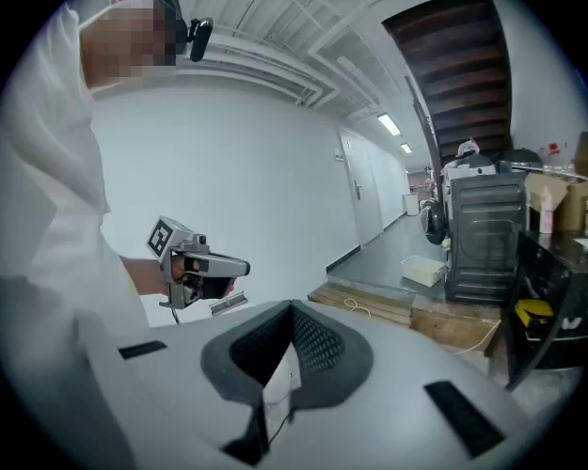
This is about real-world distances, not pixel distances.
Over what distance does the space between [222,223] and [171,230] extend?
0.914 meters

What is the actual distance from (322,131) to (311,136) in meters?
0.303

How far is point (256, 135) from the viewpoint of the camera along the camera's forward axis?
117.4 centimetres

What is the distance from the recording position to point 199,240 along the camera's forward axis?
9.76 inches

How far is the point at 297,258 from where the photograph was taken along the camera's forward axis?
1.446 meters

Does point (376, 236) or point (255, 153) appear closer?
point (255, 153)

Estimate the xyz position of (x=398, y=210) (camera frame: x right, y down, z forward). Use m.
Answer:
(3.230, -0.762, 3.762)

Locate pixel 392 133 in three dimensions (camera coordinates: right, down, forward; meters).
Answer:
(2.372, -2.439, 2.526)

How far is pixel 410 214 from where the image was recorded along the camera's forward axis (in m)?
4.138

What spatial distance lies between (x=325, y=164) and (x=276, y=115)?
2.831ft

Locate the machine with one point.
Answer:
(435, 222)

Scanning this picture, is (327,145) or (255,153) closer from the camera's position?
(255,153)

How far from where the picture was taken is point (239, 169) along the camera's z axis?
1.097 meters

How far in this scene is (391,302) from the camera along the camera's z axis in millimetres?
1043

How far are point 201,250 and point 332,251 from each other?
5.555 feet

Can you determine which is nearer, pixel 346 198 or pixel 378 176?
pixel 346 198

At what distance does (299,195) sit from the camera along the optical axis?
4.836 feet

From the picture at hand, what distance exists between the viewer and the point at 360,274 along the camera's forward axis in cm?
148.7
